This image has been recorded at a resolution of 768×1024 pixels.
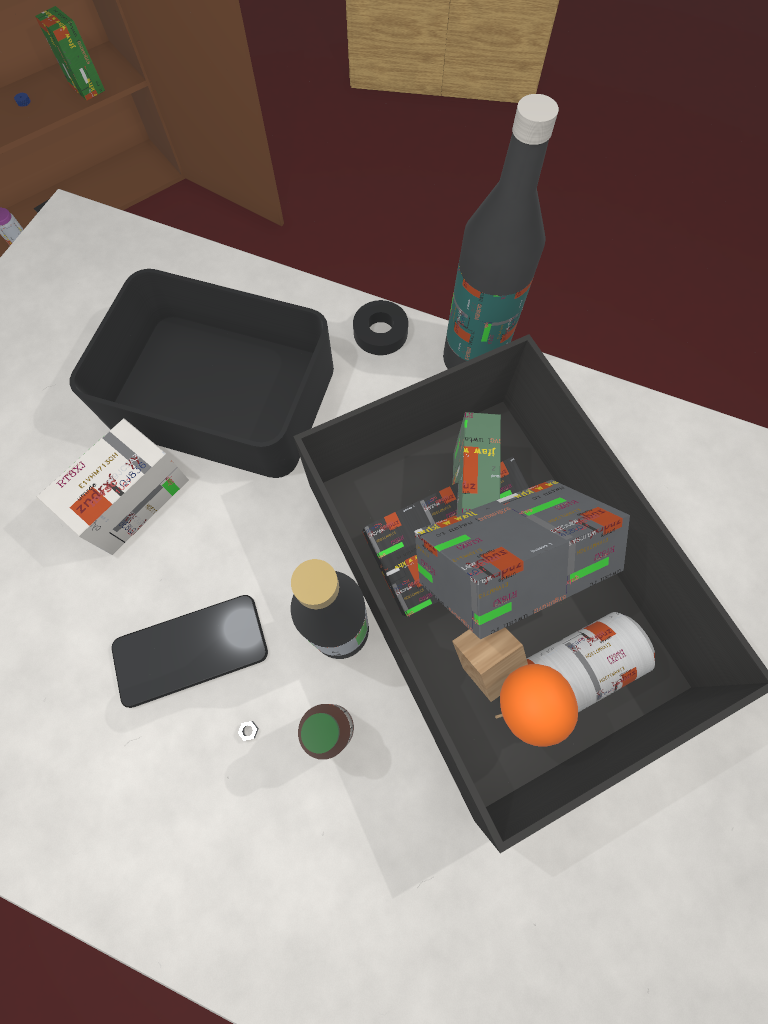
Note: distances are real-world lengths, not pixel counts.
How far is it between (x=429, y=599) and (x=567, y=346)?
1383mm

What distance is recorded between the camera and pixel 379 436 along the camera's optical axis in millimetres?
581

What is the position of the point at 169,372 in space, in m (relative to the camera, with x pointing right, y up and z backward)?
(-0.265, 0.173, -0.668)

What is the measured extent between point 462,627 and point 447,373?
26.0 cm

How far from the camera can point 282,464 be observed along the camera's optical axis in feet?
1.96

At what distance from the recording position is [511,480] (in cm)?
56.4

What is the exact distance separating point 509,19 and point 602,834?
234.2 cm

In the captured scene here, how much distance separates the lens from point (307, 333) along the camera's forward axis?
64.4 centimetres

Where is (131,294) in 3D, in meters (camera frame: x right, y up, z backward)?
(-0.294, 0.253, -0.629)

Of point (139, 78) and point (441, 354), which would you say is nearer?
point (441, 354)

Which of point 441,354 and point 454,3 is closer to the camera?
point 441,354

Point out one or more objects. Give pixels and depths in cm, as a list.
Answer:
- bottle (325,730): 43.4 cm
- block (490,659): 46.6 cm

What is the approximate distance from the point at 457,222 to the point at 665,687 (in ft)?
5.71

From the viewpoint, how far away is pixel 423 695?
1.411ft

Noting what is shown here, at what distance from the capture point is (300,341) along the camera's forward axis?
26.12 inches

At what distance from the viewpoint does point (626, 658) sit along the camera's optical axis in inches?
19.44

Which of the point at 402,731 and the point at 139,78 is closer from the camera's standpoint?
the point at 402,731

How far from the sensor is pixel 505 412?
2.134 feet
